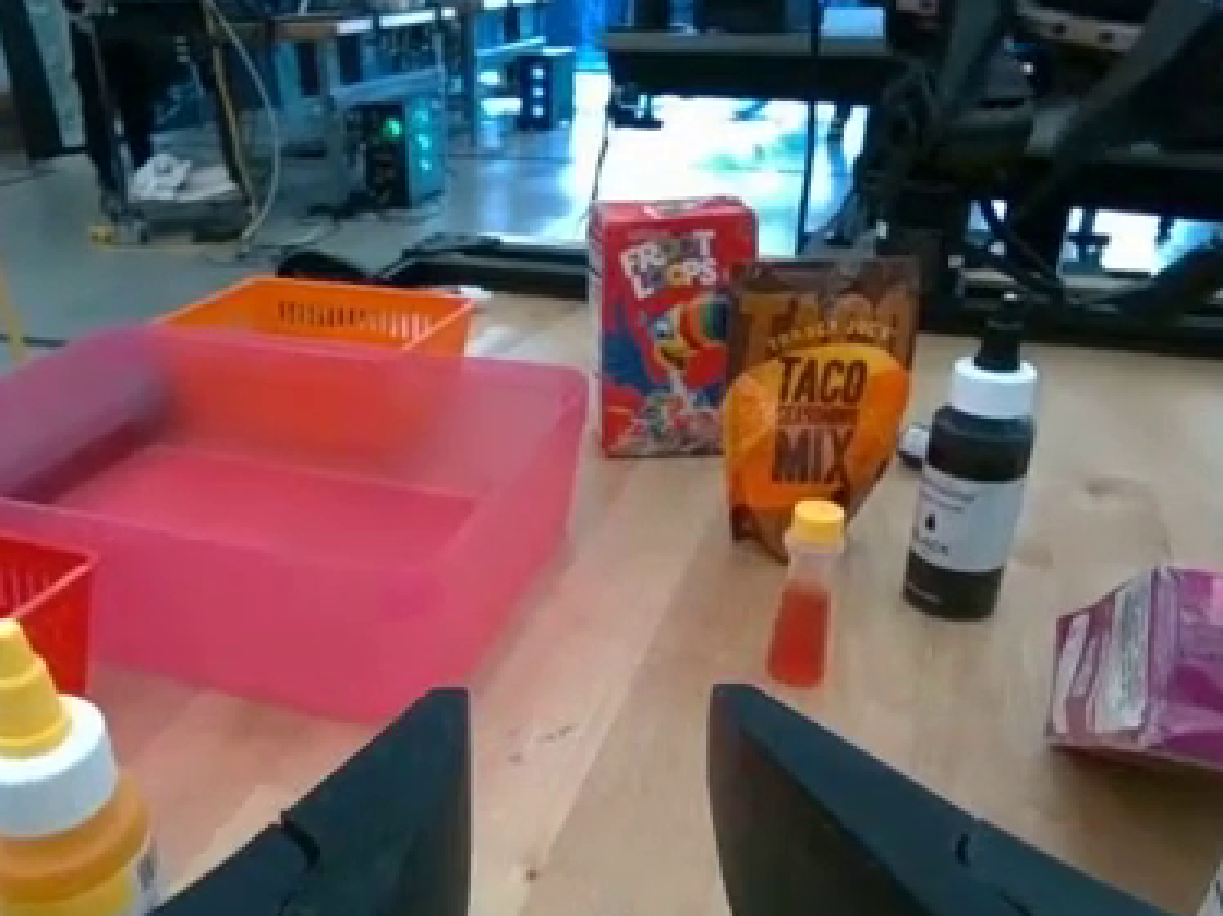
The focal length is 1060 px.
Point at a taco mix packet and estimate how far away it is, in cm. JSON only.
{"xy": [822, 315], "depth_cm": 40.9}
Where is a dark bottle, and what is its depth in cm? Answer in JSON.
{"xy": [982, 433], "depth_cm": 36.5}
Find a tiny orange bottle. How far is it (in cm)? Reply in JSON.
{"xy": [815, 531], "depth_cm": 34.1}
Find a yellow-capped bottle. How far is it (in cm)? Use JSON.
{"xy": [60, 819], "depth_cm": 19.8}
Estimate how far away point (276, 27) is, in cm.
444.5
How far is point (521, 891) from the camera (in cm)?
28.9
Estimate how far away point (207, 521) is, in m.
0.488
